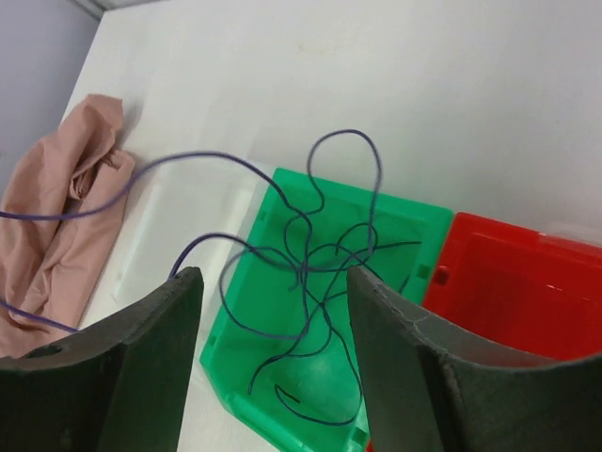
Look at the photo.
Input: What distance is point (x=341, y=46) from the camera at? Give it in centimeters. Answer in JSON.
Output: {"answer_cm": 37.8}
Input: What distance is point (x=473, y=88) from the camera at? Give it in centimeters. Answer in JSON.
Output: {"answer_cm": 30.4}
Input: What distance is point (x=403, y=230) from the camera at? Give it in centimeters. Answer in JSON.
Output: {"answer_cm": 23.7}
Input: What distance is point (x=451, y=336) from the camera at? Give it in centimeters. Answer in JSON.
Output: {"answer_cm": 8.4}
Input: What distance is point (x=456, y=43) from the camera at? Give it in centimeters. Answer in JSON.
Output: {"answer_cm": 32.0}
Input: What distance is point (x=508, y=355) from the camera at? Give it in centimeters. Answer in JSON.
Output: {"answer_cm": 7.1}
